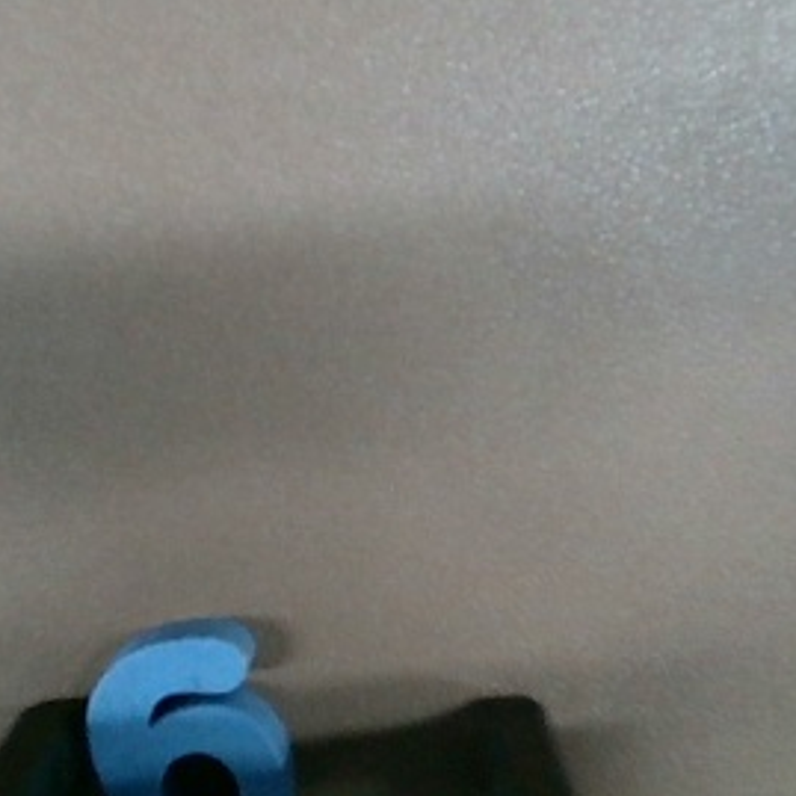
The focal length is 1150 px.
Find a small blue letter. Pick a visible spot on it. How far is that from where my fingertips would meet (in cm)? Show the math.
Where the fingertips would meet: at (283, 747), depth ≈ 16.4 cm
Small blue letter: at (190, 753), depth ≈ 15.0 cm
Forward = object depth - fingertip depth = 15.0 - 16.4 = -1.4 cm
Right of the fingertips ≈ -1.1 cm
Down from the fingertips ≈ -0.4 cm
Total distance = √(forward² + right² + down²) = √((-1.4)² + (-1.1)² + (-0.4)²) = 1.8 cm
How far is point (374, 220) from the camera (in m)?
0.15
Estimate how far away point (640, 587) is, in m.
0.15
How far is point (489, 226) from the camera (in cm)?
14.6
